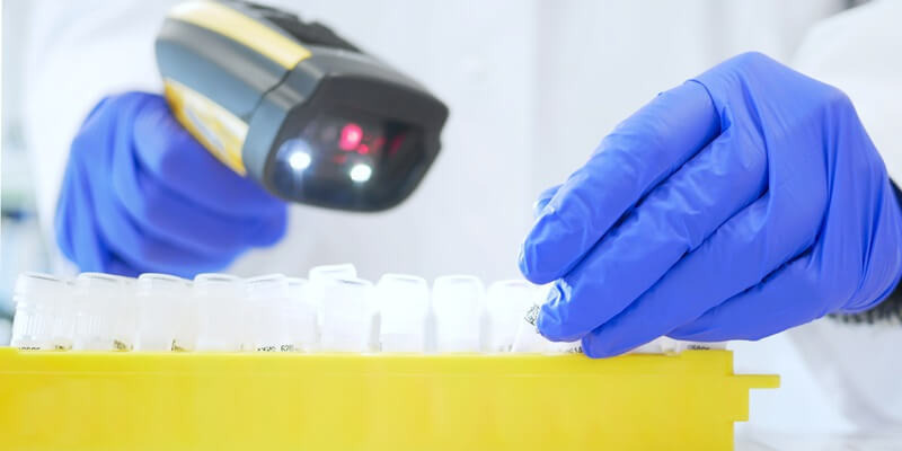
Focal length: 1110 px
1. depth from camera for the blue latex glove at pixel 155,196
Tell me briefly.
Close to 389 millimetres.
2. depth from camera for the plastic sample tube at pixel 220,312
Tell me briefly.
Close to 264 millimetres.
3. depth from camera for the clear vial at pixel 403,312
Tell me briefly.
Close to 273 millimetres.
